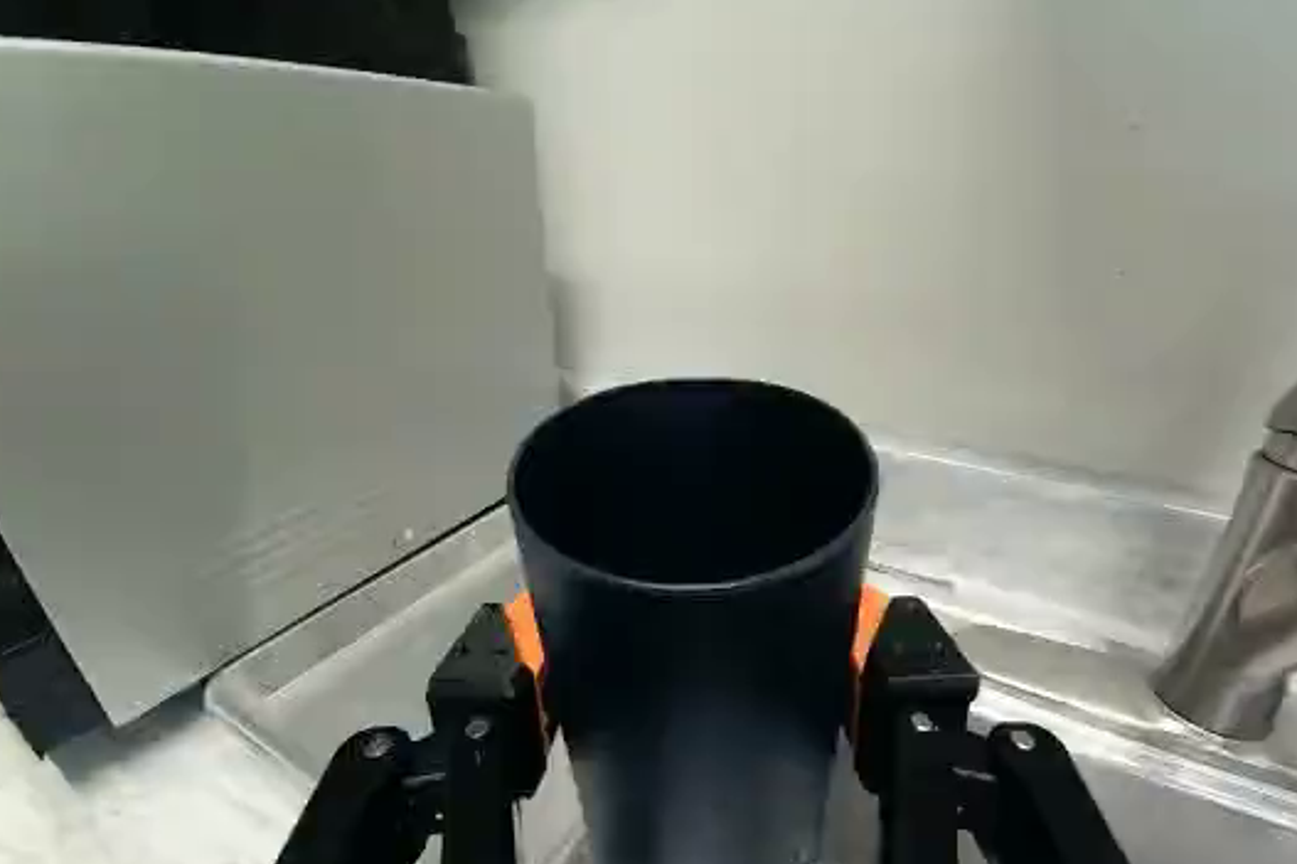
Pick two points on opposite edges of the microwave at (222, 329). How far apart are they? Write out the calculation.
True size ≈ 30.3 cm
Endpoints: (222, 57), (222, 663)
Size in the image = 663 − 57 = 606 px
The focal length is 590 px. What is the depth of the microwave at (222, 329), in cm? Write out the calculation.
Depth = focal length × true size / size in the image = 590 × 30.3 / 606 = 29.5 cm
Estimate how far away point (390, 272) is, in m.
0.36
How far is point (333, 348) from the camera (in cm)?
33.9
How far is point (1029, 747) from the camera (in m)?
0.12
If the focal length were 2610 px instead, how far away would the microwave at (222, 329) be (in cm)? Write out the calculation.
Depth = focal length × true size / size in the image = 2610 × 30.3 / 606 = 130.5 cm
